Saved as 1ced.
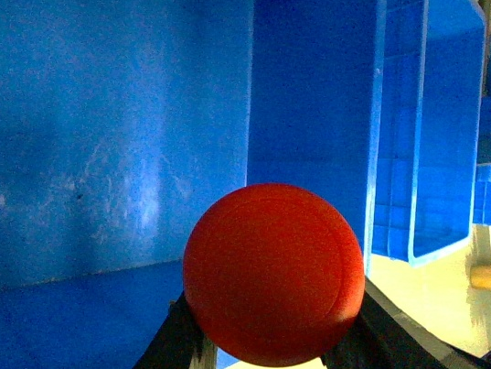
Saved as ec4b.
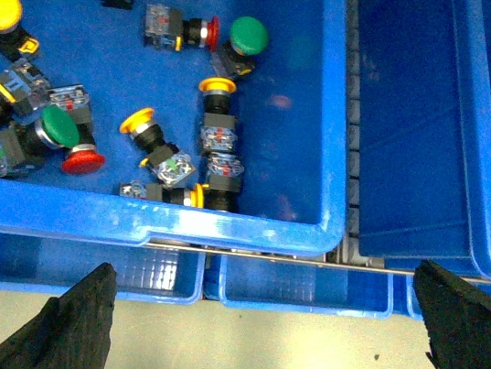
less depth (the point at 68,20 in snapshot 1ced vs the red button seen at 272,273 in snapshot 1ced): The red button seen at 272,273 in snapshot 1ced
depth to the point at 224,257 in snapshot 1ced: 7 cm
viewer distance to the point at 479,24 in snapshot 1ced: 68 cm
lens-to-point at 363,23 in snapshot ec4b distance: 48 cm
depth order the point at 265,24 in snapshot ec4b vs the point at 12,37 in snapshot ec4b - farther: The point at 265,24 in snapshot ec4b
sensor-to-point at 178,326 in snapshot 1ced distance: 7 cm
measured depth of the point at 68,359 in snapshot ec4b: 7 cm
